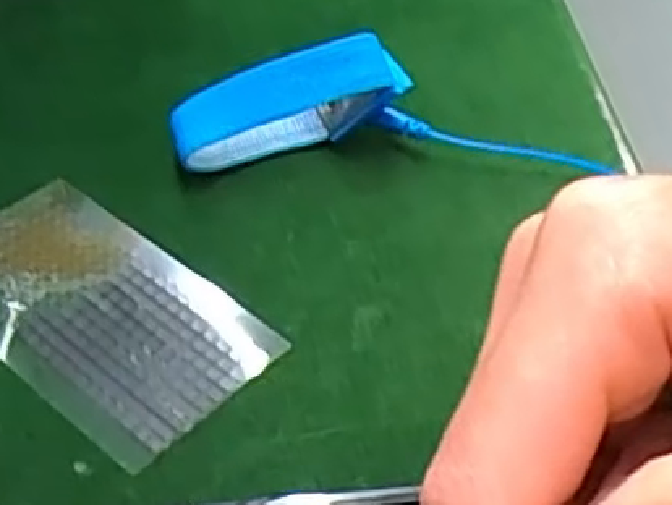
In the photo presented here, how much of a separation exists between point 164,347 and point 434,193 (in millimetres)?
105

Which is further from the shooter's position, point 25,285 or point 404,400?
point 25,285

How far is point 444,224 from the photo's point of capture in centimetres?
34.2

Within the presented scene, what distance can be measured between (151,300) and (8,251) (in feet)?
0.164

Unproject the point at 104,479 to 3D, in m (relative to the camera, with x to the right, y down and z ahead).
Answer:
(-0.061, 0.060, 0.280)

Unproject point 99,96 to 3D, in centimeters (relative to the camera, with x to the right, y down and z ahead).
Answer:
(-8.4, -5.6, 38.5)

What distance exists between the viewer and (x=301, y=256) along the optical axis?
1.100 feet

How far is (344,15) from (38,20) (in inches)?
4.68

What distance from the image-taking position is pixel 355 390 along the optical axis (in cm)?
29.7

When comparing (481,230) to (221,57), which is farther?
(221,57)

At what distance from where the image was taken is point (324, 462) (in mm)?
281

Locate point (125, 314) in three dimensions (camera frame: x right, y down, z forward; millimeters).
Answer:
(-62, 18, 315)

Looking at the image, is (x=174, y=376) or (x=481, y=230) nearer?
(x=174, y=376)

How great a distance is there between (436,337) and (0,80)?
19.6 cm

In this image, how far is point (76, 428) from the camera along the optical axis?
290mm

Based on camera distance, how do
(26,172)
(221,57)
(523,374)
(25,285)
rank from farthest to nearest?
(221,57), (26,172), (25,285), (523,374)

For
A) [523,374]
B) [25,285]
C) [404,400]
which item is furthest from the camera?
[25,285]

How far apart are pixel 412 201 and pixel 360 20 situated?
10.2cm

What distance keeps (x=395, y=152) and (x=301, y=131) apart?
0.033 meters

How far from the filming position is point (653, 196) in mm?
153

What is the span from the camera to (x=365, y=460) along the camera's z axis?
0.281 meters

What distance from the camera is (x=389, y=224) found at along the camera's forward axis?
1.128 feet

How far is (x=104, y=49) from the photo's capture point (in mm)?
406
